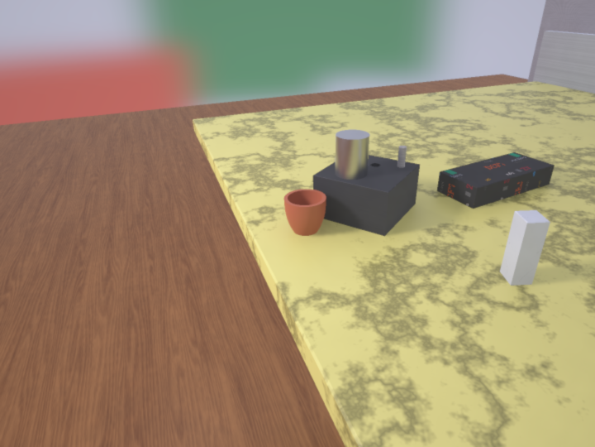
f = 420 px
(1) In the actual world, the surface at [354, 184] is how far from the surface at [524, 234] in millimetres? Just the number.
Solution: 185
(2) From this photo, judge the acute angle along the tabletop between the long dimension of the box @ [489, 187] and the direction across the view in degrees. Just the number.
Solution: 28
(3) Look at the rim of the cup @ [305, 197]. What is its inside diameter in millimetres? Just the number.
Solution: 41
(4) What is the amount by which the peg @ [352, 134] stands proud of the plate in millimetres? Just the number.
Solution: 49
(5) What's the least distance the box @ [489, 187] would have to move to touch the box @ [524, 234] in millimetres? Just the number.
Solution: 139
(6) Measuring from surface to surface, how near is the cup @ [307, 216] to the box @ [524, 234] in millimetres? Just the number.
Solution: 192
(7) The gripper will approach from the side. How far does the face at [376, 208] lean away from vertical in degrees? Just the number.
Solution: 0
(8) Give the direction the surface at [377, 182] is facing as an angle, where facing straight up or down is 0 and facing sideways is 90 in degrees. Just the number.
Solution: 0
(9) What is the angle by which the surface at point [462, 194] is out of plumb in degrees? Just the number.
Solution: 0
